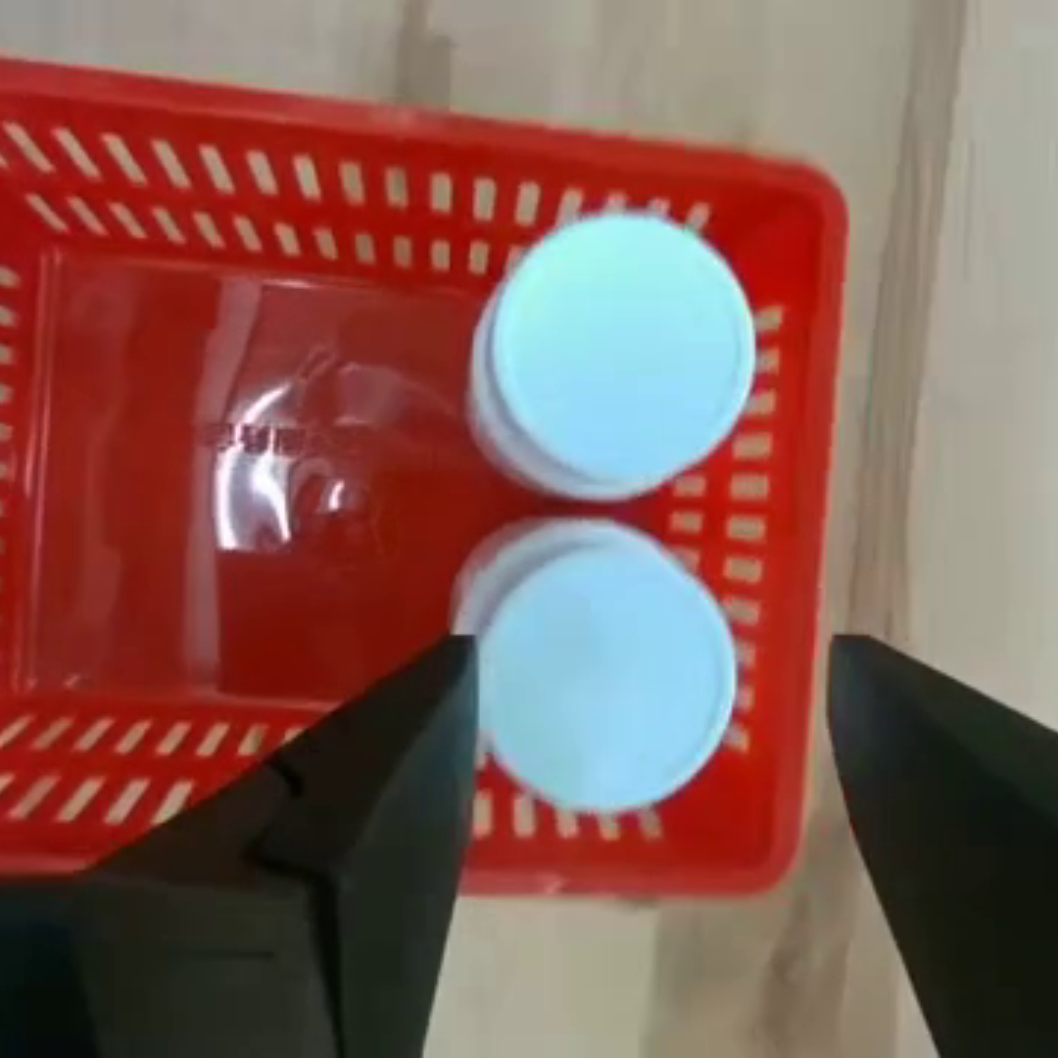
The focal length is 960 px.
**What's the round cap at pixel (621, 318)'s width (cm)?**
4 centimetres

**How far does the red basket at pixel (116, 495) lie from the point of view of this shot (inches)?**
7 inches

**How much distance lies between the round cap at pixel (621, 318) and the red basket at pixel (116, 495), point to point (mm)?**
109 millimetres

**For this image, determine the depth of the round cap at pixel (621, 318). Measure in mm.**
132 millimetres

